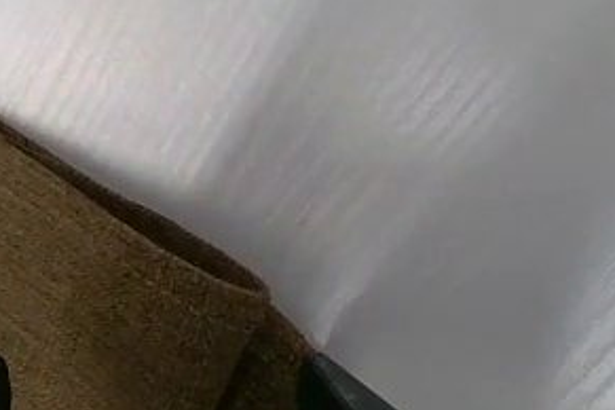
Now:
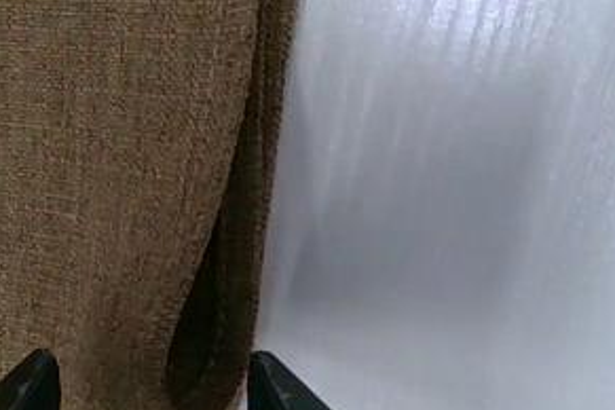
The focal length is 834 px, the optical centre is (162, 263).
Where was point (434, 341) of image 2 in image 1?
out of view
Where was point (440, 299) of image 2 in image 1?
out of view
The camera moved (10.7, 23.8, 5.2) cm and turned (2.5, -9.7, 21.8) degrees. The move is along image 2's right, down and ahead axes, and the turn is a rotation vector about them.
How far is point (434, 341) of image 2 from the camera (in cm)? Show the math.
Same point in image 1: out of view, so can't triangulate
Depth ~ 15.2 cm
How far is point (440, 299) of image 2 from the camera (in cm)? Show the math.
Same point in image 1: out of view, so can't triangulate
Depth ~ 14.9 cm
